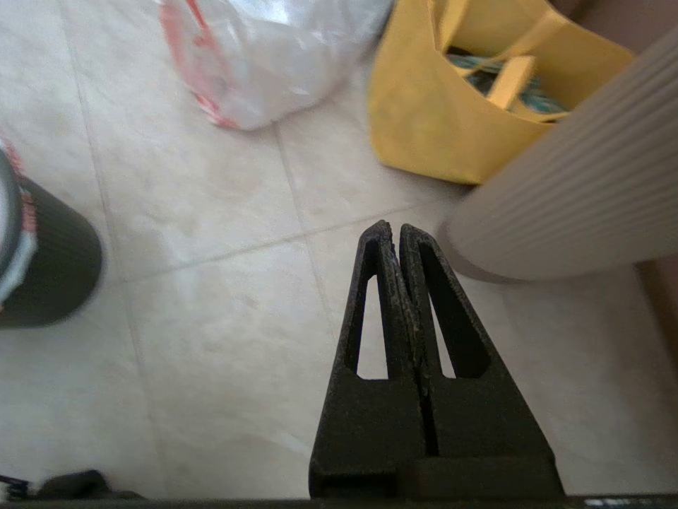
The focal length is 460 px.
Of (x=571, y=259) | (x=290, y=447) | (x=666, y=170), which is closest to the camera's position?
(x=666, y=170)

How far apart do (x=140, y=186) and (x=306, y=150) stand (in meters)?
0.284

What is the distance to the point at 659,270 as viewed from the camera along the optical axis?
0.791 metres

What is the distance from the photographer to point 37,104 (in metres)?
0.783

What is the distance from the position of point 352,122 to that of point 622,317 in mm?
607

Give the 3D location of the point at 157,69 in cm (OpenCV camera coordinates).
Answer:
(-31.5, -32.3, 81.0)

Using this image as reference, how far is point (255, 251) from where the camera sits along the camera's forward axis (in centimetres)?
77.4

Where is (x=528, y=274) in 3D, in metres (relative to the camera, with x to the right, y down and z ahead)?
(0.268, 0.028, 0.629)

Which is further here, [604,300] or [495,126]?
[604,300]

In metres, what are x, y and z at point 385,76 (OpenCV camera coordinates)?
(0.074, -0.277, 0.707)

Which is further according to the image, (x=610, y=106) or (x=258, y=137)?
(x=258, y=137)

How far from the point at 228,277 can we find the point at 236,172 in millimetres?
182

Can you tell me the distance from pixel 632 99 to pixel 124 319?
0.727 meters

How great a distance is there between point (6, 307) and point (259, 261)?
344 mm

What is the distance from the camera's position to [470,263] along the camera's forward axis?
2.297ft

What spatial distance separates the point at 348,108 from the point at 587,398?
66.6 cm

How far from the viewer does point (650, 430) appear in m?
0.767

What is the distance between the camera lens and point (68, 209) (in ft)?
2.265

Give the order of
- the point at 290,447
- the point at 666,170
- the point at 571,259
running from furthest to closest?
the point at 290,447 > the point at 571,259 > the point at 666,170

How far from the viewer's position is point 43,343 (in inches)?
28.44

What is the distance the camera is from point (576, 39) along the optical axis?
1.702ft

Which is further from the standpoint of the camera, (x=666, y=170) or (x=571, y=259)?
(x=571, y=259)

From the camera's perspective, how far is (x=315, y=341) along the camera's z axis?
2.472ft
